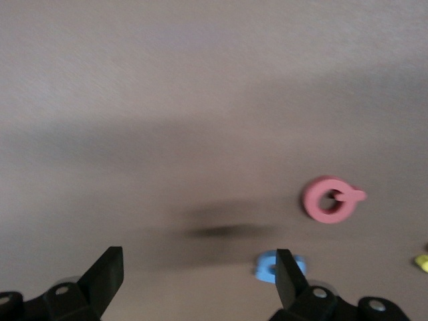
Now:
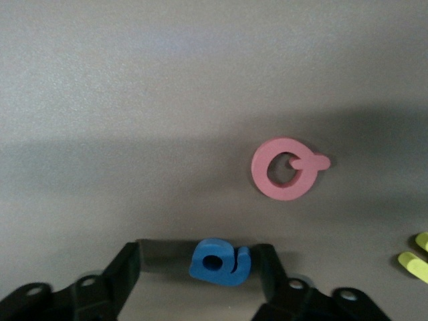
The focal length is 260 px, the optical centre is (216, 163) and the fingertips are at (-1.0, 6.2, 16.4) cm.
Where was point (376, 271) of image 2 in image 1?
[398, 269]
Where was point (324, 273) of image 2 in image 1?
[349, 273]
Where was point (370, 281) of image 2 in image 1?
[392, 277]
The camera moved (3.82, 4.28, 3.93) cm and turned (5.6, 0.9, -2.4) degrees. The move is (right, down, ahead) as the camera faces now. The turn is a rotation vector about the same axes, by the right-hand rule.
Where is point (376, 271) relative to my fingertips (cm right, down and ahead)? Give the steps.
In image 1: (398, 269)
Lens distortion: small
With the camera's turn undone = (398, 269) rotated by (-5.6, -0.9, 2.4) degrees = (395, 306)
Parallax in y = 306 - 271 = 35 px
Pixels from centre = 306 - 163 = 143 px
Depth = (focal length * move down - pixels from centre * move ahead) / parallax = (260 * 4.28 - 143 * 3.93) / 35 = (1112.8 - 561.99) / 35 = 550.81 / 35 = 15.7 cm
Right of the camera ~ 9.8 cm
Down from the camera ~ 6.6 cm
From the fingertips = (right, down, depth) - fingertips = (9.8, 6.6, 15.7) - (-1.0, 6.2, 16.4) = (10.8, 0.4, -0.7) cm
Would the fingertips close on that exact spot? no
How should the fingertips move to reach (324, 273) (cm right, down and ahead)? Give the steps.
In image 1: (349, 273)
Lens distortion: small
With the camera's turn undone = (349, 273) rotated by (-5.6, -0.9, 2.4) degrees = (345, 309)
Parallax in y = 309 - 273 = 36 px
Pixels from centre = 309 - 163 = 146 px
Depth = (focal length * move down - pixels from centre * move ahead) / parallax = (260 * 4.28 - 146 * 3.93) / 36 = (1112.8 - 573.78) / 36 = 539.02 / 36 = 15.0 cm
Right of the camera = (x - centre x) * depth / focal length = (324 - 216) * 15.0 / 260 = 6.2 cm
Down from the camera = (y - centre y) * depth / focal length = (273 - 163) * 15.0 / 260 = 6.3 cm
From the fingertips = (right, down, depth) - fingertips = (6.2, 6.3, 15.0) - (-1.0, 6.2, 16.4) = (7.2, 0.1, -1.4) cm
Would the fingertips close on that exact spot? no
